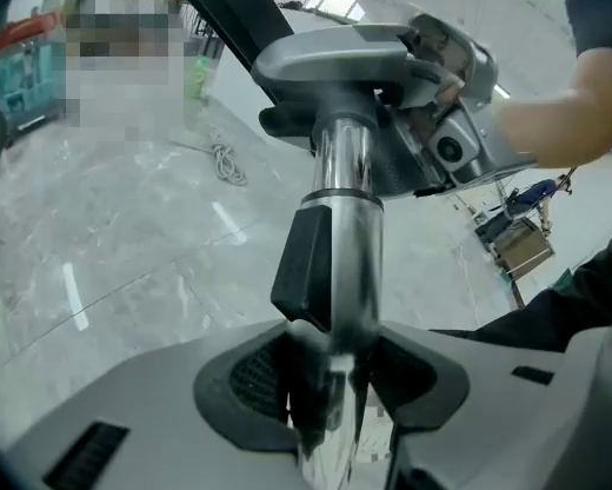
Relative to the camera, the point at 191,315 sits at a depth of 0.284m.
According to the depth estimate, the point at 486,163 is 0.064m from the camera.
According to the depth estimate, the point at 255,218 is 0.468m from the camera.
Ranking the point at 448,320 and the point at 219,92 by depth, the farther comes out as the point at 219,92.
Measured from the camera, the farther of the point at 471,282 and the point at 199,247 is the point at 471,282.
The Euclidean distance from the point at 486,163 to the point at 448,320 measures 0.755m.
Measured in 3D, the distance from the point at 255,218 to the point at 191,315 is 0.276m.
